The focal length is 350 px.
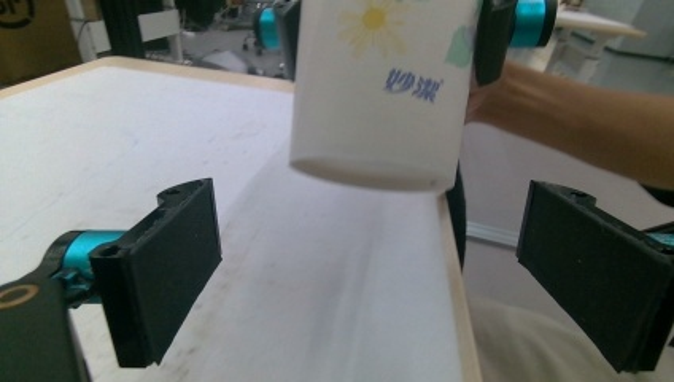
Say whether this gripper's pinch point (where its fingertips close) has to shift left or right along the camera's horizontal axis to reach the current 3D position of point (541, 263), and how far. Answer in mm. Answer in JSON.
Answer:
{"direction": "right", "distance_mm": 43}

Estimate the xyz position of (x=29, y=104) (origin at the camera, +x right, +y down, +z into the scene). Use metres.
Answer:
(-0.356, -0.100, 0.396)

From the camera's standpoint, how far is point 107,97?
435mm

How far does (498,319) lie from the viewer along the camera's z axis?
1.241 feet

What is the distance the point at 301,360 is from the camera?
183 mm

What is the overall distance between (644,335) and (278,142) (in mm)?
356

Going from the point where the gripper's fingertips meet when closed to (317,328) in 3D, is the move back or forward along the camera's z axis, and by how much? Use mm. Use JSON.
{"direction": "forward", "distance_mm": 86}

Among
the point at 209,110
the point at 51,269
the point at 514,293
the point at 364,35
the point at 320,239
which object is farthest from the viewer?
the point at 514,293

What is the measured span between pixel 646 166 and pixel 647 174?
0.011 m

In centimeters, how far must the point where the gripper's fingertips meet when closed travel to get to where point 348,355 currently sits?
11.1

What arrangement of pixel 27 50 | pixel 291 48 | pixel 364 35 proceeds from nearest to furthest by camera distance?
pixel 364 35
pixel 291 48
pixel 27 50

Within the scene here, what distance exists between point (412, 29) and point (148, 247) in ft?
0.258

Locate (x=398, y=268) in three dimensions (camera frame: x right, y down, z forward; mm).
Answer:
(44, 55, 247)

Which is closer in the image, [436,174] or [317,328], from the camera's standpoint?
[436,174]

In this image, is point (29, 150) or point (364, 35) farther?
point (29, 150)

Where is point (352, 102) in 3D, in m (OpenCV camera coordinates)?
(0.004, -0.023, 0.091)

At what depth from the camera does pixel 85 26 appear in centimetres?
169.4

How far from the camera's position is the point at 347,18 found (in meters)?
0.090

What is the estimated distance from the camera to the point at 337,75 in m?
0.092

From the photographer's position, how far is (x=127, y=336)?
63 mm

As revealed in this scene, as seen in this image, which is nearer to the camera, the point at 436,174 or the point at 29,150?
the point at 436,174

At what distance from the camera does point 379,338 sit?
19.9 cm

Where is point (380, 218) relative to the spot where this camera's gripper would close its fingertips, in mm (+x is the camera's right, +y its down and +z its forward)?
(27, 16, 179)

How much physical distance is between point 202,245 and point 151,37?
2.404m

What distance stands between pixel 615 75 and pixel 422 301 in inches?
186.08

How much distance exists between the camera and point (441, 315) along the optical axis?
21.6cm

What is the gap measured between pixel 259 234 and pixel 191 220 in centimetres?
18.2
